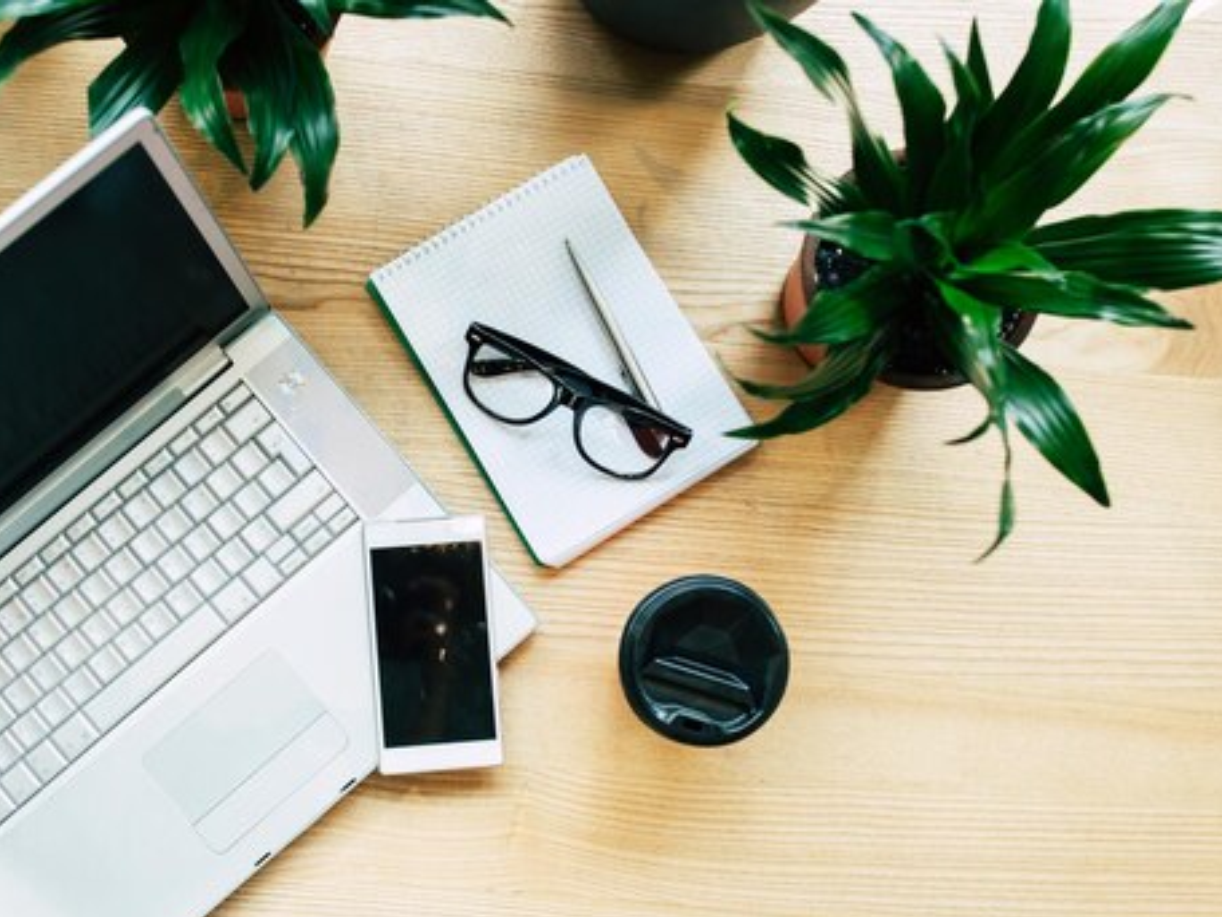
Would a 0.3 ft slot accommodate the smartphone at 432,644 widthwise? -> Yes.
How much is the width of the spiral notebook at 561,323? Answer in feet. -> 0.5 ft.
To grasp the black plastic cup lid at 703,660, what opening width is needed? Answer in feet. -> 0.3 ft.
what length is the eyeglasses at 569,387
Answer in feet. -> 0.4 ft.
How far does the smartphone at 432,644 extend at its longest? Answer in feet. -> 0.5 ft.
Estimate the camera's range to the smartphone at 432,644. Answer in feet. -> 4.2 ft.
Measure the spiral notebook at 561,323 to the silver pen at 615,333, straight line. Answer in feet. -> 0.1 ft.
